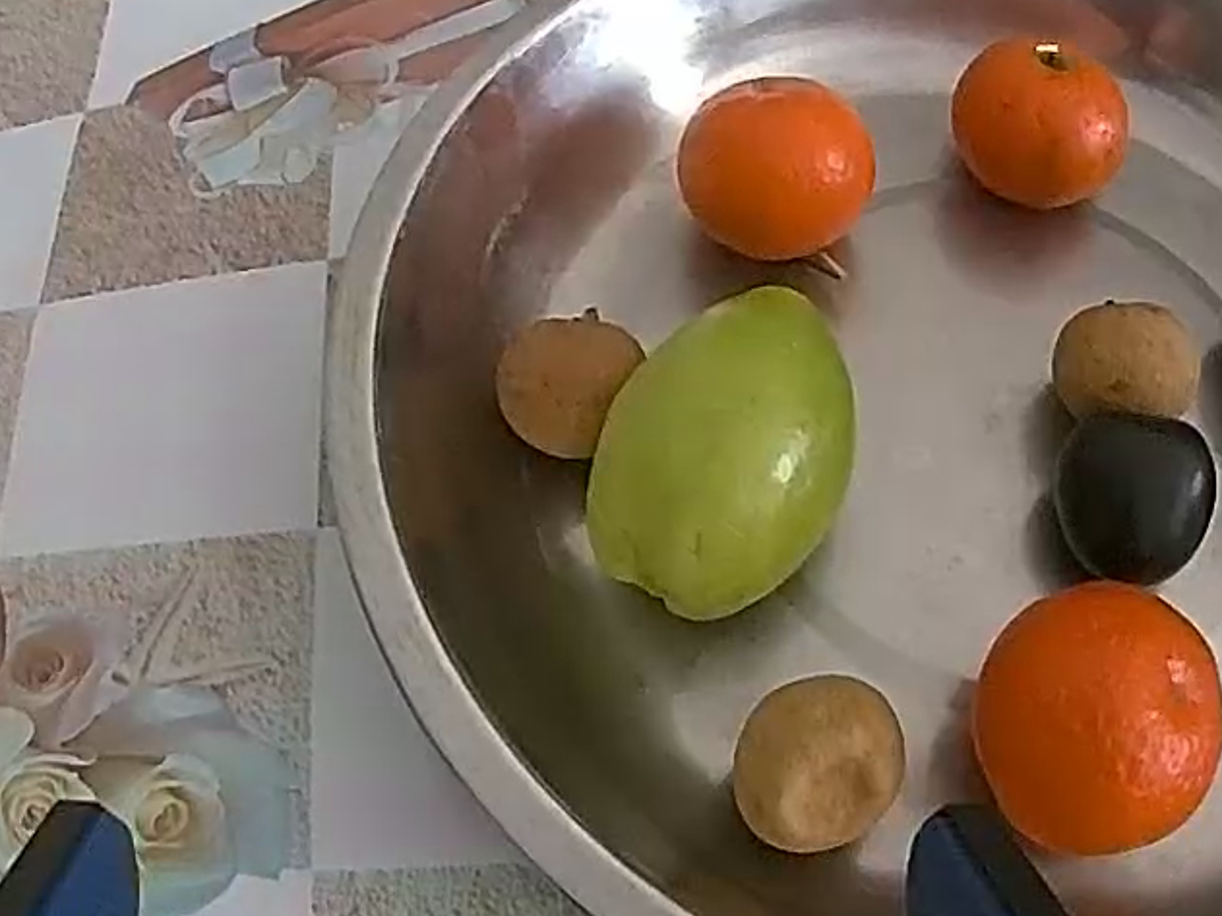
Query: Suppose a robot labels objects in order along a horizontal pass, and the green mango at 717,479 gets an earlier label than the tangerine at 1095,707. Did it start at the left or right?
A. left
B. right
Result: A
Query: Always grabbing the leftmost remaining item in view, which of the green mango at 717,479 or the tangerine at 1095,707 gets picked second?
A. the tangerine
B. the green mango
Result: A
